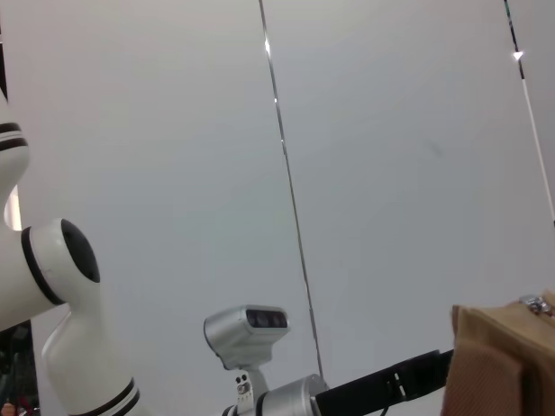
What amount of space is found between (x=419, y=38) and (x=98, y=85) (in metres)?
0.50

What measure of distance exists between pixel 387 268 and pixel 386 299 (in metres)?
0.04

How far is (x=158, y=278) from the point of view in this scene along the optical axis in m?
0.77

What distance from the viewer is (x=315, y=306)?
2.596 ft

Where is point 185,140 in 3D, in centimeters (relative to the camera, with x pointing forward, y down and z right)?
(80.8, -9.9, -13.6)

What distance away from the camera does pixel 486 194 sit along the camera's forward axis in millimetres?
850

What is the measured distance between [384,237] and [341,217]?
7.1 cm

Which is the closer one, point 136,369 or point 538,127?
point 136,369

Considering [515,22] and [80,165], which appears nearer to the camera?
[80,165]

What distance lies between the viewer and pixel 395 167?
84.1 cm

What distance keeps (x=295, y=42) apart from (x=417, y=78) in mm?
201

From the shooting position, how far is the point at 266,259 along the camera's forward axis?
793mm

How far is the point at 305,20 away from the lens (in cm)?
86.2

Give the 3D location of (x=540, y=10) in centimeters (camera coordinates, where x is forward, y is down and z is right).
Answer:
(87.7, -31.5, 41.8)

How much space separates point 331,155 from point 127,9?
1.240 ft

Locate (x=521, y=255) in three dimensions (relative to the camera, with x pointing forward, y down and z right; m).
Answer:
(0.841, 0.073, 0.373)

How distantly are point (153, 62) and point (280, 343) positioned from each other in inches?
17.91

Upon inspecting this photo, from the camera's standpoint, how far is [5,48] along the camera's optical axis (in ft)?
2.64

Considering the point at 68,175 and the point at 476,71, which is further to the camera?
the point at 476,71

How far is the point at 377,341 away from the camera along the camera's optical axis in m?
0.79

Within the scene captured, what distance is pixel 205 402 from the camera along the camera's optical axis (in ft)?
2.46
